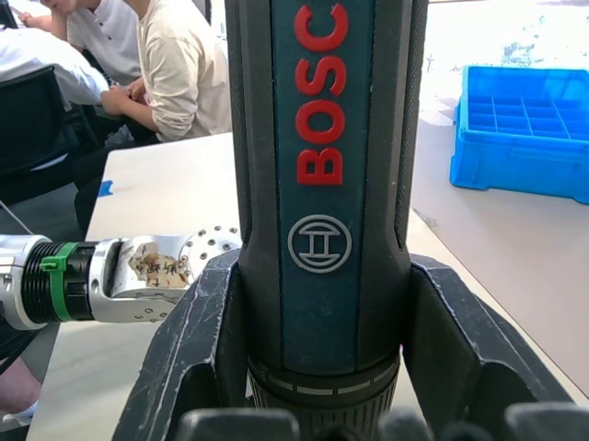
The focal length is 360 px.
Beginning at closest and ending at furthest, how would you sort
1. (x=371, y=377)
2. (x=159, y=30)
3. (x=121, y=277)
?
(x=371, y=377) < (x=121, y=277) < (x=159, y=30)

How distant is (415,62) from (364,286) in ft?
0.138

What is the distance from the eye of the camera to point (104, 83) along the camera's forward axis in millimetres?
1248

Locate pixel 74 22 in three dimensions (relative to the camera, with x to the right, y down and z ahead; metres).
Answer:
(-0.833, -0.728, 1.326)

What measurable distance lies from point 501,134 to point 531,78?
0.239 m

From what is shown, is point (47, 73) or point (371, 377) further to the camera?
point (47, 73)

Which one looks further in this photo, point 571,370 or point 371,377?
point 571,370

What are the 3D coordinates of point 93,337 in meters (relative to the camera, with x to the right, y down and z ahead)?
(-0.177, 0.104, 0.310)

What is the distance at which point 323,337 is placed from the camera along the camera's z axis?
0.244 ft

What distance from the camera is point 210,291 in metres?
0.069

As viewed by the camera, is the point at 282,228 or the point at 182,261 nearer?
the point at 282,228

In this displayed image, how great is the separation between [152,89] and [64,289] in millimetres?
869

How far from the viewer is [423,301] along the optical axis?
2.84 inches

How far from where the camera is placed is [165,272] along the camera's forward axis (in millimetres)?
248

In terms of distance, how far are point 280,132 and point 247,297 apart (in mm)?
35

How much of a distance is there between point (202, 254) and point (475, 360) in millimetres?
222

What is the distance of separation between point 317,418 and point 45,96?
4.273 feet

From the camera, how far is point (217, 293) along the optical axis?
2.67 inches

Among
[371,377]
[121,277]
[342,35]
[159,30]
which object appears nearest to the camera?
[342,35]

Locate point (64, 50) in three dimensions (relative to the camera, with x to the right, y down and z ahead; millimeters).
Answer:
(-702, -507, 1075)

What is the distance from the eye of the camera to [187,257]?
0.255m

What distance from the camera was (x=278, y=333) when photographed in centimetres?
7.6

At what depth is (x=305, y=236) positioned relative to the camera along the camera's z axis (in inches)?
2.65
